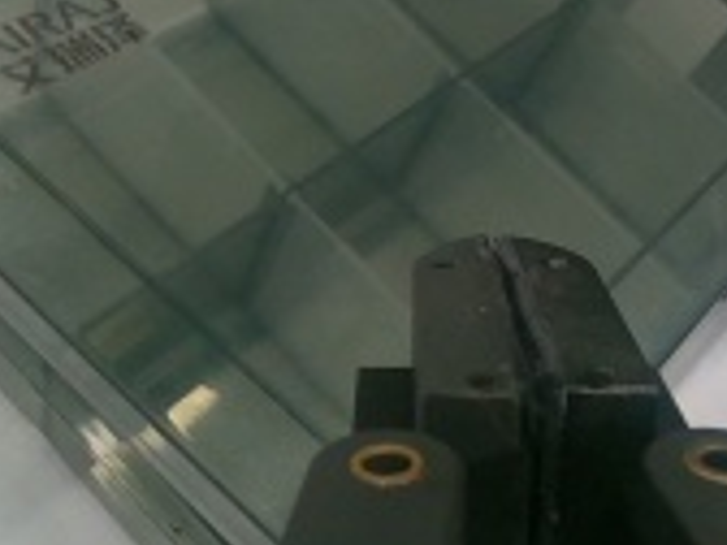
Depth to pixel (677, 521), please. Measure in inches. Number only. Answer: 2.6
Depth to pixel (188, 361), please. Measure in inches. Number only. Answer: 7.2
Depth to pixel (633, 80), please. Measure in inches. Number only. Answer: 8.5
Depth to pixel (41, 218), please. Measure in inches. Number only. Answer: 6.0
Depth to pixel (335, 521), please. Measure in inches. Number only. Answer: 2.6
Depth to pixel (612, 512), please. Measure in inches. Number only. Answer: 3.1
